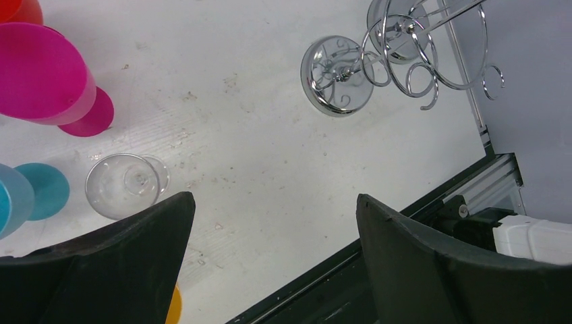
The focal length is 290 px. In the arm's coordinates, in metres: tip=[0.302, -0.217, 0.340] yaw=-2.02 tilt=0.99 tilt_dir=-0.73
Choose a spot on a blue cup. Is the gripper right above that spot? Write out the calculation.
Blue cup: pixel (17, 190)
Spot straight below the gripper: (201, 185)
Offset right in the picture ≈ -0.174 m
Offset up in the picture ≈ -0.001 m
Picture right, in the arm's axes = (cos(yaw), sin(yaw)) = (cos(-2.02), sin(-2.02)) = (-0.434, -0.901)
Picture up, in the arm's axes = (-sin(yaw), cos(yaw)) = (0.901, -0.434)
Move = offset right × picture right + offset up × picture up = -0.174 × (-0.434, -0.901) + (-0.001) × (0.901, -0.434) = (0.075, 0.157) m
Goal = tip + move = (0.302, -0.217) + (0.075, 0.157) = (0.377, -0.060) m
Distance to move = √(0.075² + 0.157²) = 0.174 m
Lined up (within 0.02 m)? 0.174 ≥ 0.02, so no
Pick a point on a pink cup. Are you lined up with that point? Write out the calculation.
Pink cup: pixel (50, 94)
Spot straight below the gripper: (201, 185)
Offset right in the picture ≈ -0.147 m
Offset up in the picture ≈ 0.084 m
Picture right, in the arm's axes = (cos(yaw), sin(yaw)) = (cos(-2.02), sin(-2.02)) = (-0.434, -0.901)
Picture up, in the arm's axes = (-sin(yaw), cos(yaw)) = (0.901, -0.434)
Move = offset right × picture right + offset up × picture up = -0.147 × (-0.434, -0.901) + 0.084 × (0.901, -0.434) = (0.139, 0.096) m
Goal = tip + move = (0.302, -0.217) + (0.139, 0.096) = (0.441, -0.121) m
Distance to move = √(0.139² + 0.096²) = 0.169 m
Lined up (within 0.02 m)? 0.169 ≥ 0.02, so no
